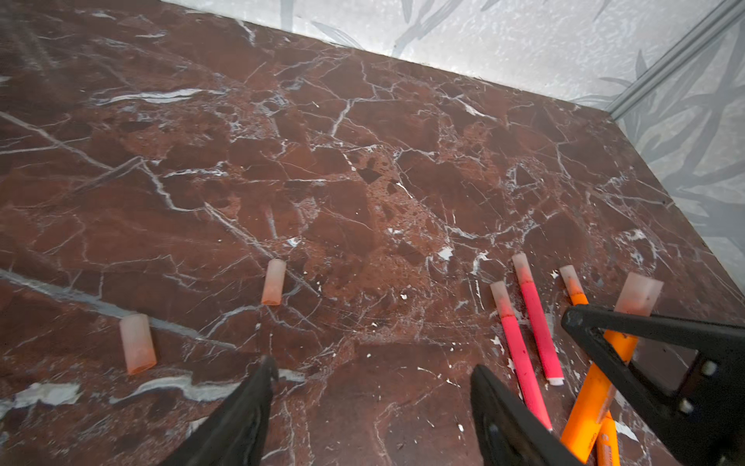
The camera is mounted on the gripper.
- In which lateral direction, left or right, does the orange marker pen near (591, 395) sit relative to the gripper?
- Right.
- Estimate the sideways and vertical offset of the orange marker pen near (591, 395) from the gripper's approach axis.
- 0.144 m right; 0.076 m down.
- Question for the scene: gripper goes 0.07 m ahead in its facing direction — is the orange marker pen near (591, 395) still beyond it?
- No.
